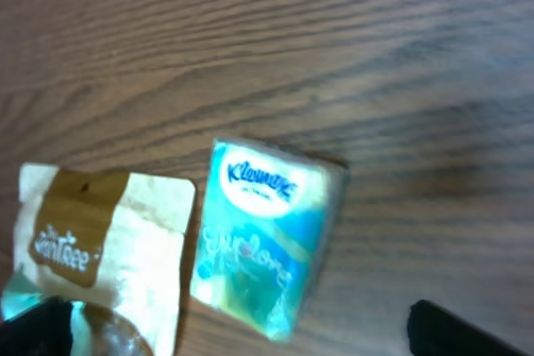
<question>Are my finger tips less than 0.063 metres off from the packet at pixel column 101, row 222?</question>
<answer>no</answer>
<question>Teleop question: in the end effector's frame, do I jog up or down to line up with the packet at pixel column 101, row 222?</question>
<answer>down</answer>
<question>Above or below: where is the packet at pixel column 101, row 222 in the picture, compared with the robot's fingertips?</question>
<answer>above</answer>
